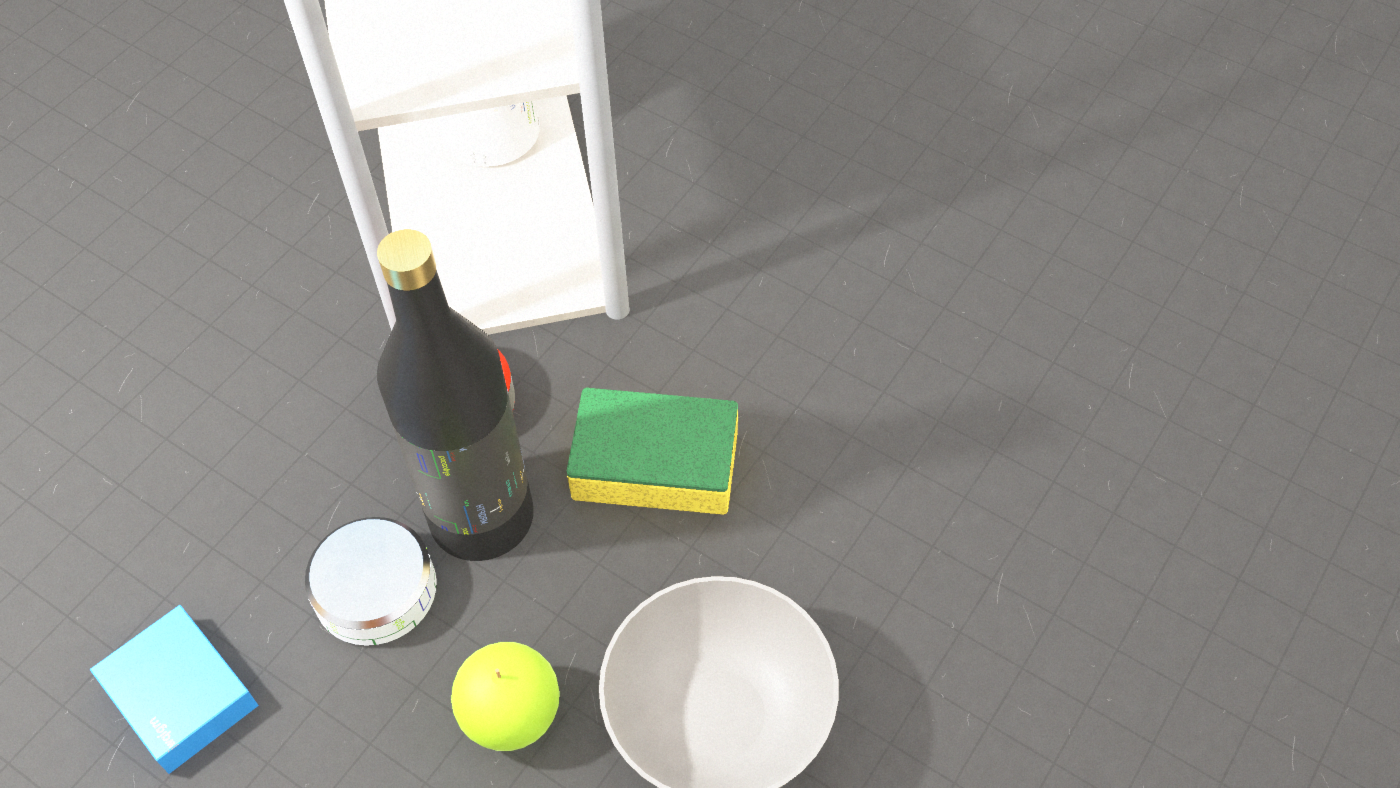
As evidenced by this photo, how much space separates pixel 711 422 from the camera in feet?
3.464

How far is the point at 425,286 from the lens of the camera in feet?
2.695

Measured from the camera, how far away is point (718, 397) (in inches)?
43.88

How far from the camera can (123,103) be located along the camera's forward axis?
4.250ft

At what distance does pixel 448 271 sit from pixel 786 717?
1.488 feet

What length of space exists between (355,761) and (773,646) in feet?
0.932

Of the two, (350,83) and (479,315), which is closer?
(350,83)

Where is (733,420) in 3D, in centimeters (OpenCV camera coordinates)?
(2.4, 1.9, 105.7)

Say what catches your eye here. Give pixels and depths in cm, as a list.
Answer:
- can (371, 581): 99.5 cm
- bottle (450, 410): 88.5 cm

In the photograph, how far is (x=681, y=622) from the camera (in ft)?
3.233

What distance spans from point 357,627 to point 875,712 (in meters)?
0.349

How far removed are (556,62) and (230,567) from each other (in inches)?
16.62

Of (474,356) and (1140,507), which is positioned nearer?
(474,356)

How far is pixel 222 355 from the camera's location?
3.752 feet

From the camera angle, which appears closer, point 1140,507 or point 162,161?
point 1140,507

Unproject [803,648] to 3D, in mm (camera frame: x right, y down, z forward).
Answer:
(68, 167, 967)

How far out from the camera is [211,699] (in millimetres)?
960

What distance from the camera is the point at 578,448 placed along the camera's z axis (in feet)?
3.431
